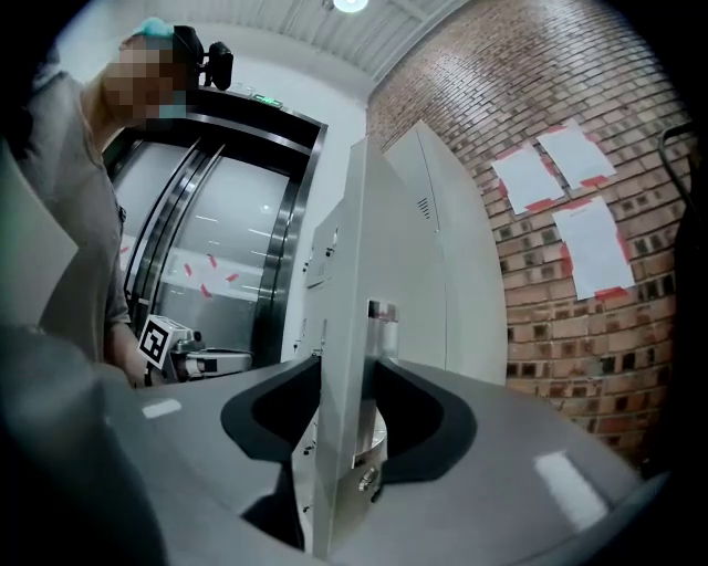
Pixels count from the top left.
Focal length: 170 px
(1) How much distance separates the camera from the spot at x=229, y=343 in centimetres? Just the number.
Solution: 91.1
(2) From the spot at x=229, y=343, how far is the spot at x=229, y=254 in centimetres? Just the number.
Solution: 62.1
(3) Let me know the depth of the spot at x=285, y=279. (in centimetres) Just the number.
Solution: 101.1
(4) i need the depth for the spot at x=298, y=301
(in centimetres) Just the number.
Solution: 99.8
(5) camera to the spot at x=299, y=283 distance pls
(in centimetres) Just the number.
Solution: 103.4
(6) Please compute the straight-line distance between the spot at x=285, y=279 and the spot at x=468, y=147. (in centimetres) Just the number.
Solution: 134.5
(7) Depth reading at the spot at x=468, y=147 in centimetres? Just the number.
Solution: 68.1
